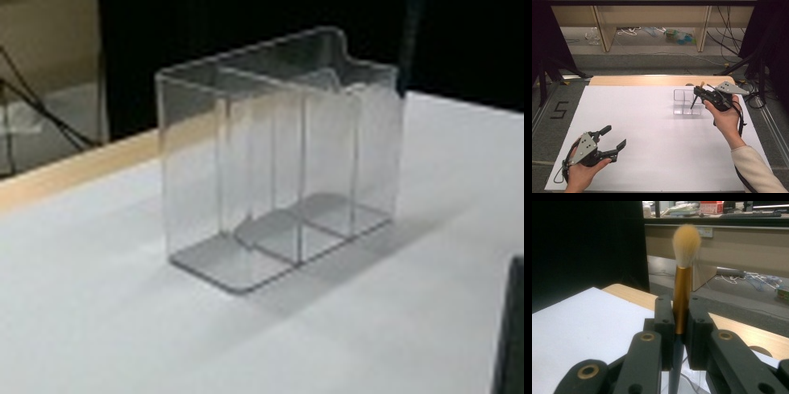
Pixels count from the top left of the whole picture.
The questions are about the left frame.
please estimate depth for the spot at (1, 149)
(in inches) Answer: 73.4
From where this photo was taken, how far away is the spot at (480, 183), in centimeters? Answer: 53.0
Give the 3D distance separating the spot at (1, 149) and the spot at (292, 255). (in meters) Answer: 1.579
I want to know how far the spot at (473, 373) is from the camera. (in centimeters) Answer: 34.5
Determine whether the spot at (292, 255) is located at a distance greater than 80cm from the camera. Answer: nope
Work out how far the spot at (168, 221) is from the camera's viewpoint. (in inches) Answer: 16.6
